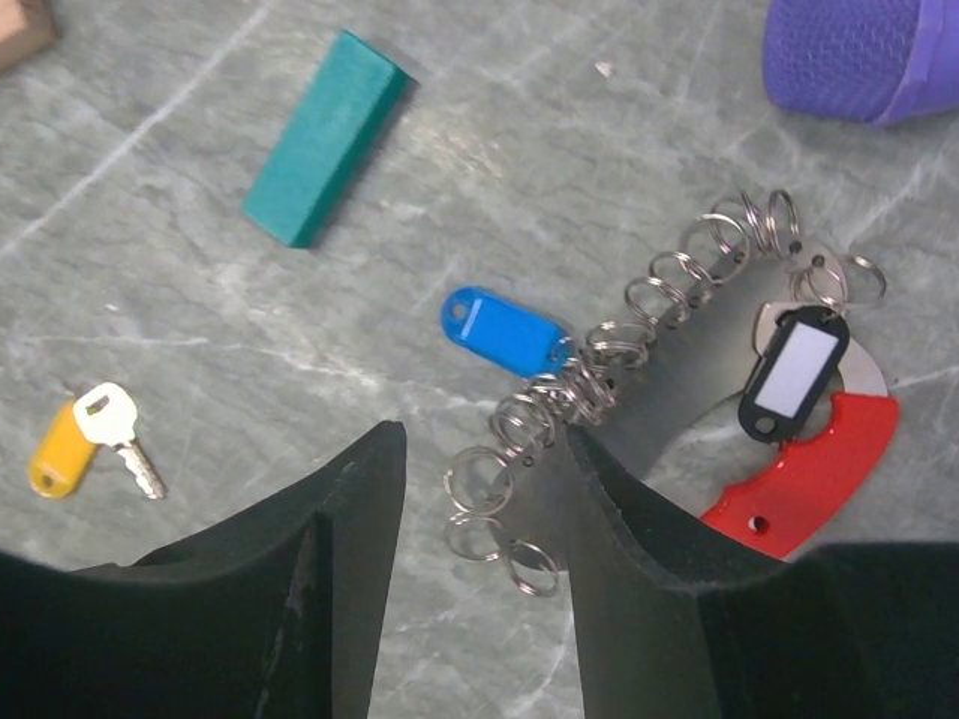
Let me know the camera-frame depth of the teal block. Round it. 23 cm
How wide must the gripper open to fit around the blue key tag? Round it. 2 cm
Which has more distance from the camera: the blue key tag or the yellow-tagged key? the yellow-tagged key
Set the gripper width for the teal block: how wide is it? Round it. 3 cm
